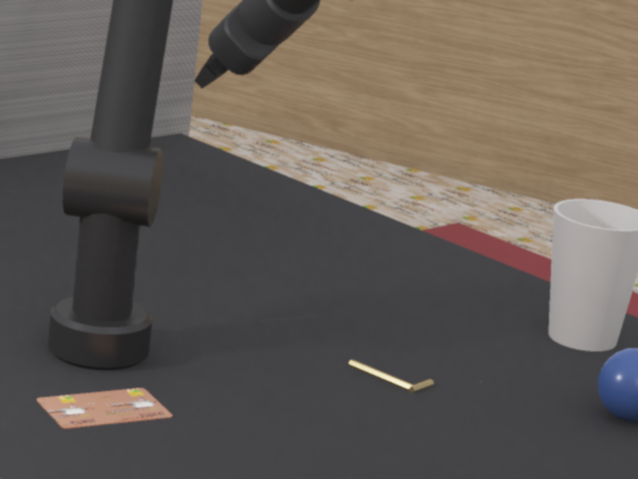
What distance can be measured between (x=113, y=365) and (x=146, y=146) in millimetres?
168

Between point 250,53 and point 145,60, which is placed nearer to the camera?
point 145,60

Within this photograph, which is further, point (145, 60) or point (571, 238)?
point (571, 238)

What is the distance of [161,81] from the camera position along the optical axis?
7.159 ft

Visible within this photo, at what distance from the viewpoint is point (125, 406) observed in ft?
4.940

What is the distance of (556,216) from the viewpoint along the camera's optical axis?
5.627 ft

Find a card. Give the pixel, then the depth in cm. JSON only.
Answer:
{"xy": [104, 408], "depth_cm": 149.8}

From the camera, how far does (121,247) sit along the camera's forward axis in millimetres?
1554

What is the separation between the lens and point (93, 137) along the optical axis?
155.0cm

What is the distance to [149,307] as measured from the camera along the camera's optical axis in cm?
170.8

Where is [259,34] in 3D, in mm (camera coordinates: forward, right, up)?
(1926, -55, 191)

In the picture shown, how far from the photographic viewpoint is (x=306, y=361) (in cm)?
163.4

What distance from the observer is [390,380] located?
63.37 inches

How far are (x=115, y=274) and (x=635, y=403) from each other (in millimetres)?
405

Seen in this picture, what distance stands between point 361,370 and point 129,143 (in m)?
0.263

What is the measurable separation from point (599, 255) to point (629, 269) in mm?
32

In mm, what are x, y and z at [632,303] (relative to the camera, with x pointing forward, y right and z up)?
(3062, 465, -95)

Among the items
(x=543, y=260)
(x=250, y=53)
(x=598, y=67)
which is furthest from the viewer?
(x=598, y=67)
